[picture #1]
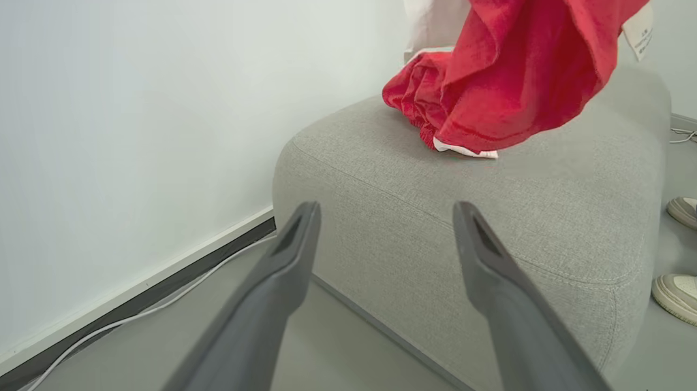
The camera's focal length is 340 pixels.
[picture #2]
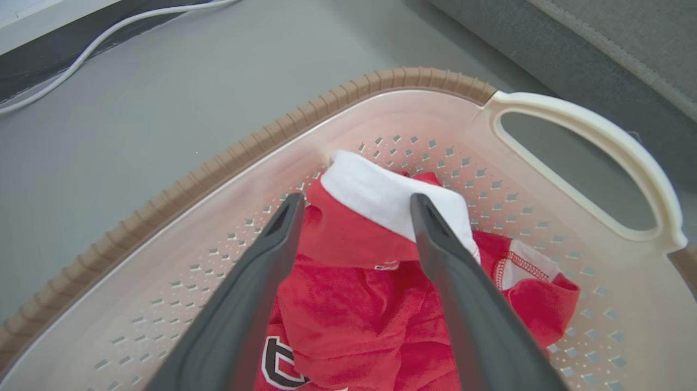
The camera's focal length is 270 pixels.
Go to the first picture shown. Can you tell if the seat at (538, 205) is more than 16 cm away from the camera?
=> Yes
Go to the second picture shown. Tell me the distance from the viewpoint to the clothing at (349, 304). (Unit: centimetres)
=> Its depth is about 14.6 cm.
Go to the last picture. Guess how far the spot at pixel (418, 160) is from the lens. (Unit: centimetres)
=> Somewhere near 19.7 cm.
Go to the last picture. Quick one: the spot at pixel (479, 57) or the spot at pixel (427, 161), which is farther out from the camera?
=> The spot at pixel (479, 57) is more distant.
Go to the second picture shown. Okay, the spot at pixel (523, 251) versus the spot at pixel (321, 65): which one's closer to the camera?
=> Should be the spot at pixel (523, 251).
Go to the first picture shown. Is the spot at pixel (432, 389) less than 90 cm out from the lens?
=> Yes
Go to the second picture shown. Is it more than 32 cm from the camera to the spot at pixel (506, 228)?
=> No
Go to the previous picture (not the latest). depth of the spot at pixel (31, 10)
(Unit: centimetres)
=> I'd say 36.1 cm.
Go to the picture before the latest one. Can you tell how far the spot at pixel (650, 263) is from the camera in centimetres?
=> 32.5 cm from the camera.
